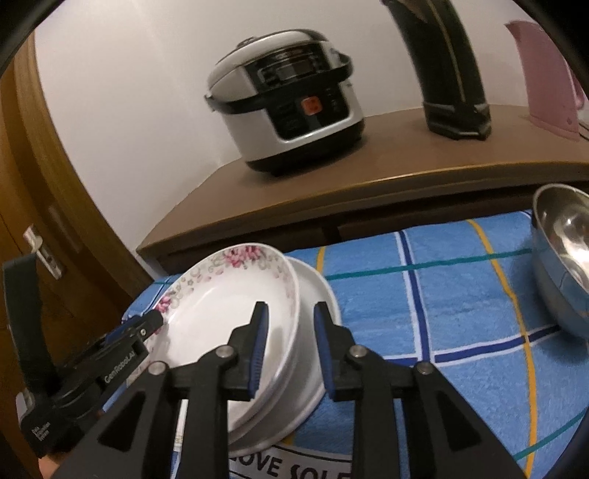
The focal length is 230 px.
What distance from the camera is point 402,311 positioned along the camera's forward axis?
0.140 metres

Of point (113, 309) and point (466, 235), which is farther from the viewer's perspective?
point (113, 309)

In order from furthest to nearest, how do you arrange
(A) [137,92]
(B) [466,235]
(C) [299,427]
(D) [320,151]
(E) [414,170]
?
(A) [137,92], (D) [320,151], (E) [414,170], (B) [466,235], (C) [299,427]

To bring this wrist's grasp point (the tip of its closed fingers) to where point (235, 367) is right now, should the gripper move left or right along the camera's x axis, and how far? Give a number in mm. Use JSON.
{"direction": "left", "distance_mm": 19}

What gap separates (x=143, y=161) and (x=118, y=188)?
97 mm

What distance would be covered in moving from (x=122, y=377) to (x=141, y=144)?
503 millimetres

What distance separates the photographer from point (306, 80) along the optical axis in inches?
8.33

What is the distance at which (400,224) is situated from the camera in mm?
222

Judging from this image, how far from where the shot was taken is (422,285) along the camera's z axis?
0.147 metres

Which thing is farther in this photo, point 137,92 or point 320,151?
point 137,92

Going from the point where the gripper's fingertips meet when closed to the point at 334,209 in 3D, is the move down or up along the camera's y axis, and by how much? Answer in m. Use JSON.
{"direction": "up", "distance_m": 0.081}

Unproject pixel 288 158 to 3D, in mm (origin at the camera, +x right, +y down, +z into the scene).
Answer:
(1, -123, 281)

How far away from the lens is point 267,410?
9.6 cm

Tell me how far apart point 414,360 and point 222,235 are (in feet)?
0.867

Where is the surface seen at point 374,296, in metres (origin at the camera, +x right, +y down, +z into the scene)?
(0.066, 0.034, 0.161)

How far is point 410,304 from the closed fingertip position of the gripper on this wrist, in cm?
8.8

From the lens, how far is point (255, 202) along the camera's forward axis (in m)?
0.281

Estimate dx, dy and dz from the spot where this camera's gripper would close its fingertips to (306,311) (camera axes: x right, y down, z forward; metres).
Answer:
(0.013, 0.010, 0.043)

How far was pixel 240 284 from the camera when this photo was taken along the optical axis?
7.96 inches

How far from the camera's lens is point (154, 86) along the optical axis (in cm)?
40.6

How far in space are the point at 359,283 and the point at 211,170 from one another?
0.596 metres

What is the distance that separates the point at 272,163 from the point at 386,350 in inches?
10.37

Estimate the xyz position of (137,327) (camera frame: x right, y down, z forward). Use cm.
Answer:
(-12.5, 6.2, 14.9)

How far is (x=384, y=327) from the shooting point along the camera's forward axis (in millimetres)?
138

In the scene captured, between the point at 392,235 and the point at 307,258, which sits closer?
the point at 392,235

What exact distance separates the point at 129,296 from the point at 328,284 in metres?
0.385

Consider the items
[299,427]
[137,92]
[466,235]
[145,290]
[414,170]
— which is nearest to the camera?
[299,427]
